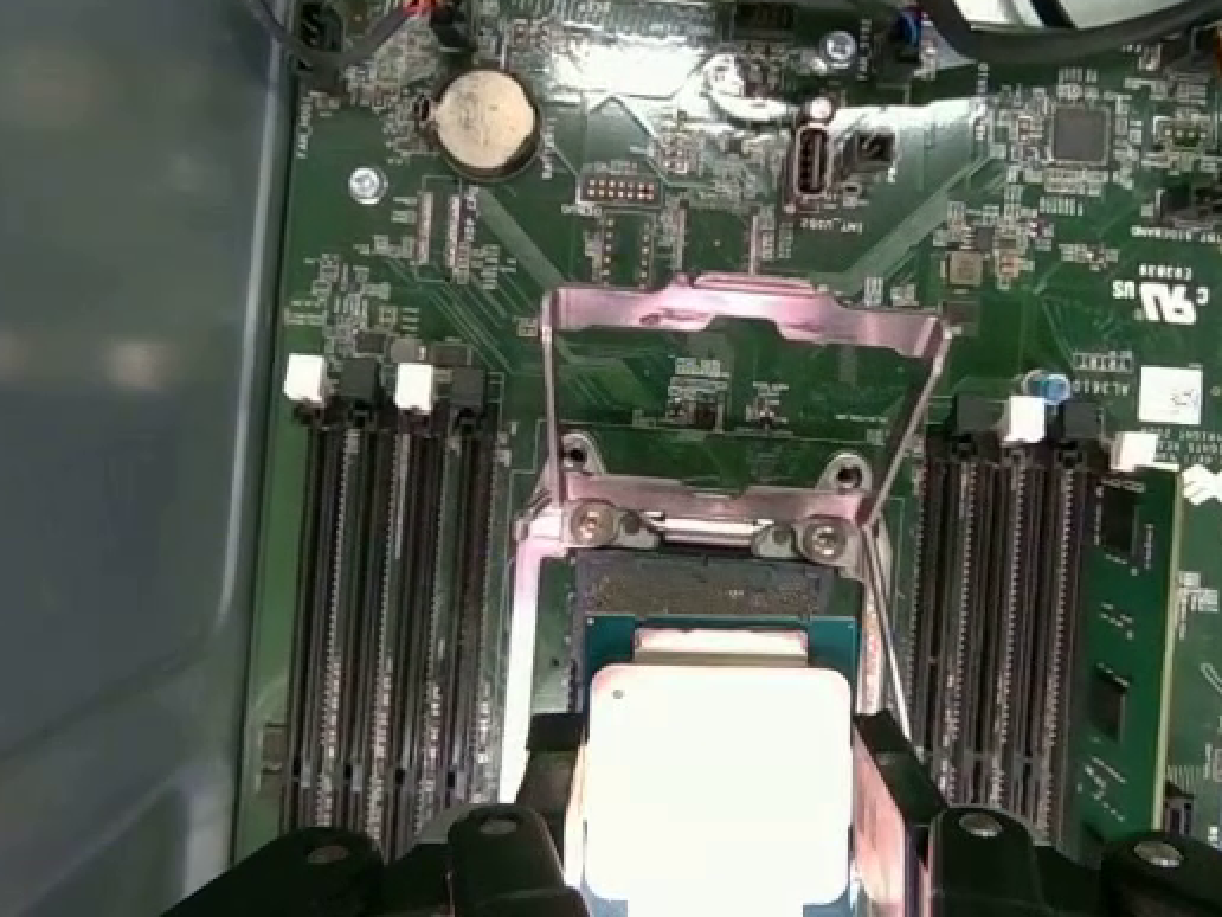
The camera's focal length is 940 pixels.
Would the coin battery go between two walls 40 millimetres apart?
yep

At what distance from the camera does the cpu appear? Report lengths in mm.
approx. 149 millimetres

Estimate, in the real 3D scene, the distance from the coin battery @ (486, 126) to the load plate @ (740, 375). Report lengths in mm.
approx. 71 millimetres

